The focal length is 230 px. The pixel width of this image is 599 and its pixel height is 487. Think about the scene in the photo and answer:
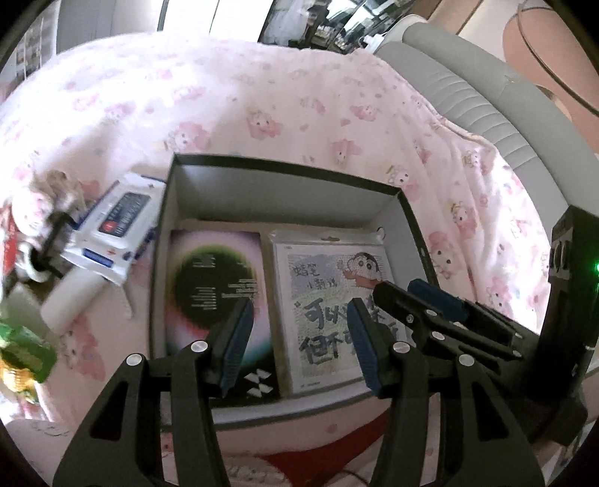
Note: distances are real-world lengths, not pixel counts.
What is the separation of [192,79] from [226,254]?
0.484 metres

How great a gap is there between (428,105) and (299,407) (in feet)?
3.058

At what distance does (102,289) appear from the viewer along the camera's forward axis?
19.7 centimetres

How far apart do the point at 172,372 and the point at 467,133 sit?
0.807 m

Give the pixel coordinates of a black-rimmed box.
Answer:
[283,167]

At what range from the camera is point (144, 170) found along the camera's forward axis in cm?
27.2

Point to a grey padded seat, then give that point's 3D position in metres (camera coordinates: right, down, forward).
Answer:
(468, 94), at (0.631, -0.559, 0.534)

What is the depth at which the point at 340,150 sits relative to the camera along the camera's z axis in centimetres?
42.9

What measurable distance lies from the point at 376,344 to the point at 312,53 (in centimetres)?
112.0

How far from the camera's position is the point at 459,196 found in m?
0.397

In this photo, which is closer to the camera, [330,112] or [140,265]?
[140,265]

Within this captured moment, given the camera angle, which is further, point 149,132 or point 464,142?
point 464,142

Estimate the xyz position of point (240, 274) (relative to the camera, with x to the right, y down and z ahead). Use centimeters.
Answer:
(-5.8, 2.9, 23.6)

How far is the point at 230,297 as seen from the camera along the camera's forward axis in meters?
0.219

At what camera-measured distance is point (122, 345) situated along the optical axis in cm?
18.3

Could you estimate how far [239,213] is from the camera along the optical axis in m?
0.271

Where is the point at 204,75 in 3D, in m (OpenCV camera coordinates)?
(-0.236, -0.436, 0.441)

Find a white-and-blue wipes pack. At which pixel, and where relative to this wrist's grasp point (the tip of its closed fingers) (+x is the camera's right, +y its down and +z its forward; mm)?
(119,221), offset (-202, -63, 77)

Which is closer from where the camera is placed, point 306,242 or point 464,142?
point 306,242

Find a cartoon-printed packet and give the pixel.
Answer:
[322, 277]

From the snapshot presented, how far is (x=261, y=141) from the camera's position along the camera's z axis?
1.222 feet

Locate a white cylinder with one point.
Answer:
(71,296)

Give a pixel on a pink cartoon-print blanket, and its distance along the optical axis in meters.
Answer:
(262,105), 0.435 meters
